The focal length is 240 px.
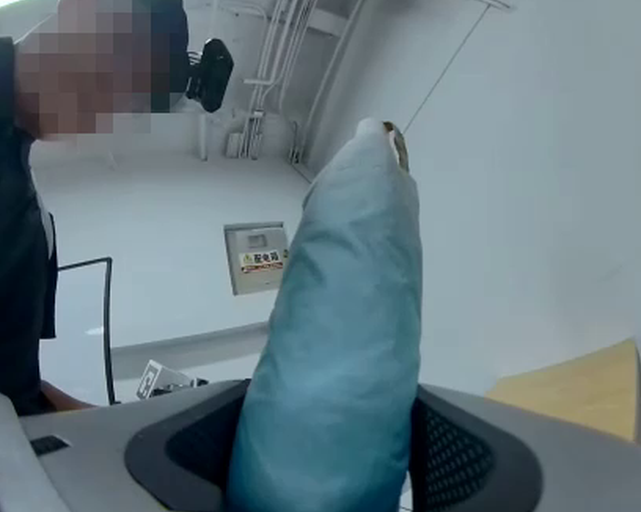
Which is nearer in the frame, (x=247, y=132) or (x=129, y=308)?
(x=129, y=308)

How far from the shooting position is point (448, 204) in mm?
1097

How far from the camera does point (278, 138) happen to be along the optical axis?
2.10 m

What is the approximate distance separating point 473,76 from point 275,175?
5.588 ft

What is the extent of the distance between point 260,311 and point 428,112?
1.51 m

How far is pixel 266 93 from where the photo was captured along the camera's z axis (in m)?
1.70

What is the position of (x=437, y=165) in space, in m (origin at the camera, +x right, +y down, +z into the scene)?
(0.605, -0.480, 1.127)

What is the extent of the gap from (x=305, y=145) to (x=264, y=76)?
74.9cm

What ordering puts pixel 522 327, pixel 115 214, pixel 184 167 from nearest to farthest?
1. pixel 522 327
2. pixel 115 214
3. pixel 184 167

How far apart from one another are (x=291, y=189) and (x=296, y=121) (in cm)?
59.3

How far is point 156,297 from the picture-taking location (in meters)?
1.28

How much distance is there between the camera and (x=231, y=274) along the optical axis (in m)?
1.54

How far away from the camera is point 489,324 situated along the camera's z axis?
928mm

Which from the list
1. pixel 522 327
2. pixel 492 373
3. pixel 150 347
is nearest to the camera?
pixel 522 327

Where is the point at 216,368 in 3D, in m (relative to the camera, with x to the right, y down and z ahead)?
(-0.634, 0.666, 1.284)

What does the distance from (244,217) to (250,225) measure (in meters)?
0.08

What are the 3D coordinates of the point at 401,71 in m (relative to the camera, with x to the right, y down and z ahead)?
(0.476, -1.134, 1.211)

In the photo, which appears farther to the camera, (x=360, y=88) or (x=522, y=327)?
(x=360, y=88)

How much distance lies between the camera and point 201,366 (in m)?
1.26

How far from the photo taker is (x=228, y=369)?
1.30 m

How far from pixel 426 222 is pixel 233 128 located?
5.728 ft

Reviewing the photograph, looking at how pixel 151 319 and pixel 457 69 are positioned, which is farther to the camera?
pixel 151 319

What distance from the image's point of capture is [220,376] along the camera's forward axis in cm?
127.1
